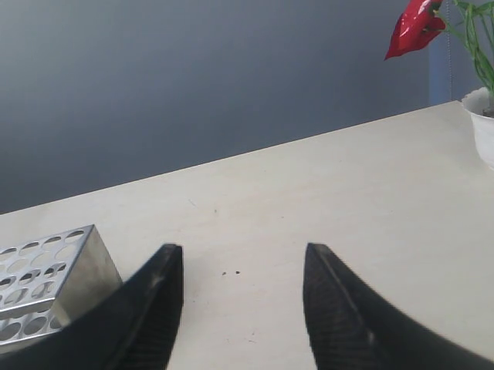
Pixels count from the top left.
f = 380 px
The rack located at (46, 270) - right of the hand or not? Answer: No
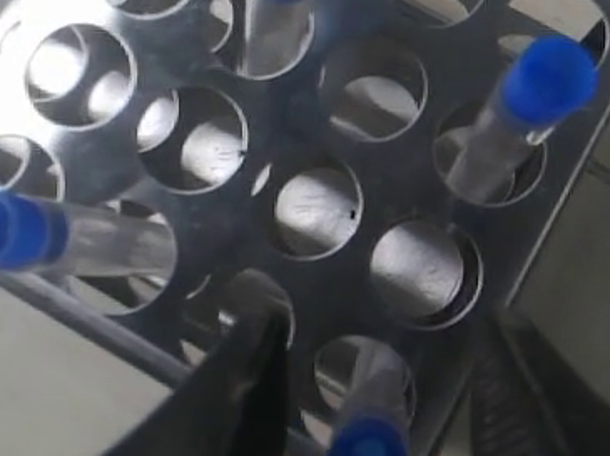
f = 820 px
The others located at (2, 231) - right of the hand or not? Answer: No
